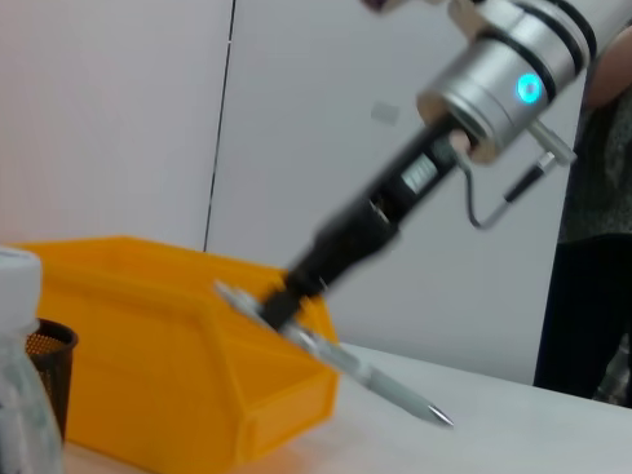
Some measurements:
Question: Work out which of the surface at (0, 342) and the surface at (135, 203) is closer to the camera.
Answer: It looks like the surface at (0, 342) is nearer.

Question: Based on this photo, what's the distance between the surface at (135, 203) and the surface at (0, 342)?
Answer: About 0.620 metres, straight-line.

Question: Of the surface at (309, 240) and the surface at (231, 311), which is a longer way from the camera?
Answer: The surface at (309, 240) is the more distant one.

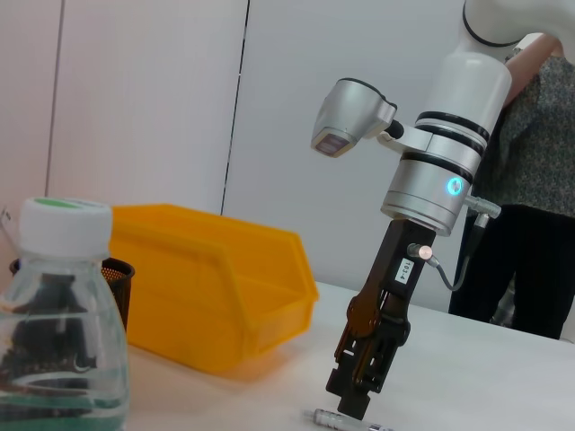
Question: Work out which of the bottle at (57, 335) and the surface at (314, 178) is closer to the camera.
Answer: It looks like the bottle at (57, 335) is nearer.

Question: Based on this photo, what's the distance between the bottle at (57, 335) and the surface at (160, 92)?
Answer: About 0.592 metres, straight-line.

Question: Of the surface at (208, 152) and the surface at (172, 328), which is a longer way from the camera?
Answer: The surface at (208, 152) is the more distant one.

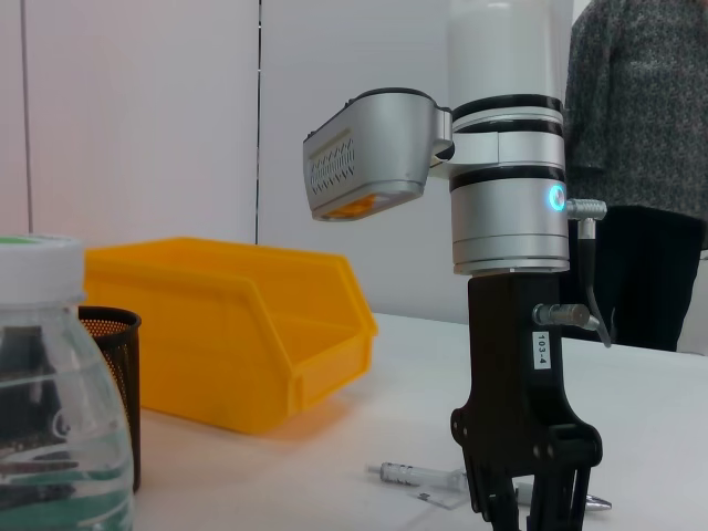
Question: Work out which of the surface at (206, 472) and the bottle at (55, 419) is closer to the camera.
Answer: It looks like the bottle at (55, 419) is nearer.

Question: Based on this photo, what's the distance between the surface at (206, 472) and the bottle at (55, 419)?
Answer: About 0.253 metres, straight-line.

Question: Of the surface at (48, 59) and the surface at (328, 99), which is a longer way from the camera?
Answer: The surface at (328, 99) is the more distant one.

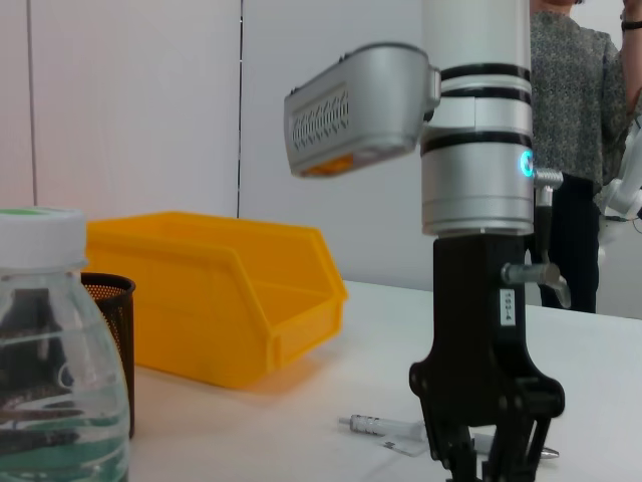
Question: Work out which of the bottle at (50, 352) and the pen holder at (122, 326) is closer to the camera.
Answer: It looks like the bottle is nearer.

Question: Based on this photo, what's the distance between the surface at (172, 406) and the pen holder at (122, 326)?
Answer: About 0.102 metres, straight-line.

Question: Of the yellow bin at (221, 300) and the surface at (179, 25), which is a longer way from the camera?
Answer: The surface at (179, 25) is the more distant one.

